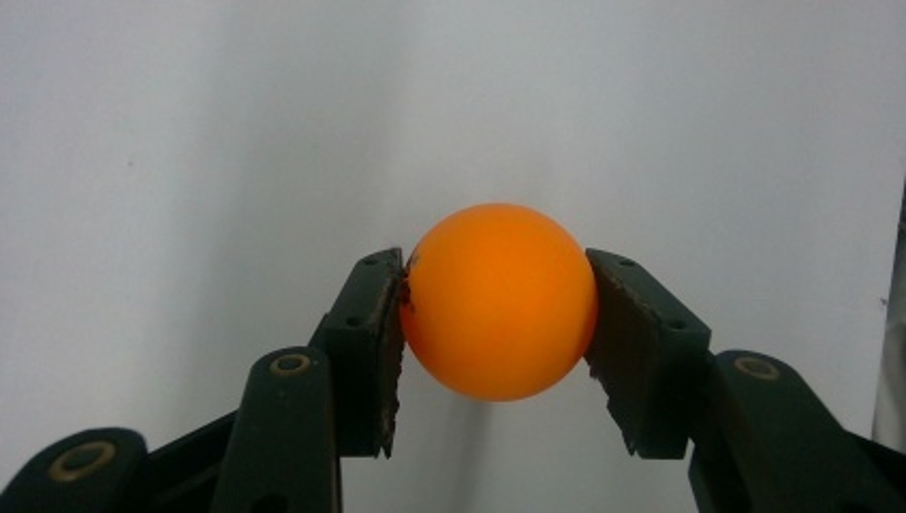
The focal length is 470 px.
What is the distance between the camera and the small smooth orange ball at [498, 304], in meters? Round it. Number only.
0.07

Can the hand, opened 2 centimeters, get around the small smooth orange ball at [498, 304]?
no

